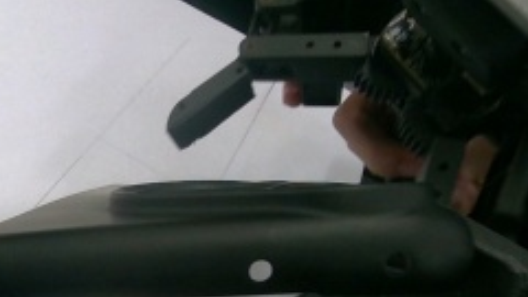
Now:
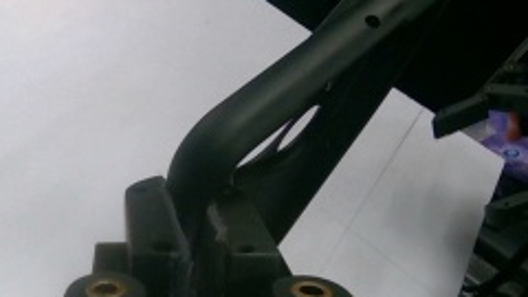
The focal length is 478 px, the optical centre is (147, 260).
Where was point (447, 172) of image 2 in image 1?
[319, 124]
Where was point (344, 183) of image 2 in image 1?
[201, 149]
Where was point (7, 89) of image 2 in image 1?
out of view
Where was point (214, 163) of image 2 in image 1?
moved
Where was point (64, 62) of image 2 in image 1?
out of view
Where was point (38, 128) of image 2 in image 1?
out of view
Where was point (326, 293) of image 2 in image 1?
on the gripper
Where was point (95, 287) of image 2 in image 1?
on the gripper
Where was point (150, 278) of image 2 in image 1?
on the gripper
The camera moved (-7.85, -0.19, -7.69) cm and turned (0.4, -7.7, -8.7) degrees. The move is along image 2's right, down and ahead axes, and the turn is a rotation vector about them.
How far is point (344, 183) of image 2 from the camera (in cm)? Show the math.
Same point in image 1: (201, 149)
Lens distortion: small
Corrected for the turn = (201, 149) rotated by (-0.4, 7.7, 8.7) degrees = (284, 164)
Parallax in x = 284 - 344 = -60 px
Pixels from centre = 284 - 147 = 137 px
Depth = (focal length · move right - pixels from centre · move ahead) / parallax = (478 · (-7.85) - 137 · (-7.69)) / (-60) = (-3752.3 - (-1053.53)) / (-60) = -2698.77 / (-60) = 45.0 cm
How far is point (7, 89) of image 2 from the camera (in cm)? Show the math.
Same point in image 1: out of view, so can't triangulate
Depth by eye ≈ 38.5 cm
